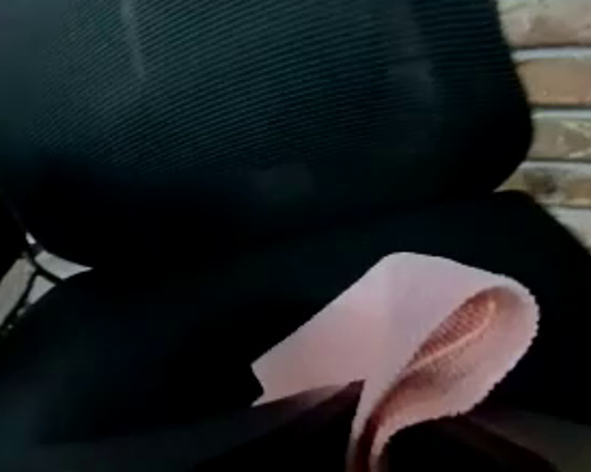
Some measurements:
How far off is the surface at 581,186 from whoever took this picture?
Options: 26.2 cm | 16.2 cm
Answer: 26.2 cm
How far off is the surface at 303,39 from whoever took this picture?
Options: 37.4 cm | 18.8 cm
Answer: 18.8 cm
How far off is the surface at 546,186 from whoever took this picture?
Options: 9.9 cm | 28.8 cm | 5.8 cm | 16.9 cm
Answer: 28.8 cm
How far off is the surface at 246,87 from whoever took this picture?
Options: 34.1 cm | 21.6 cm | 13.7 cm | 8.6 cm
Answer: 21.6 cm
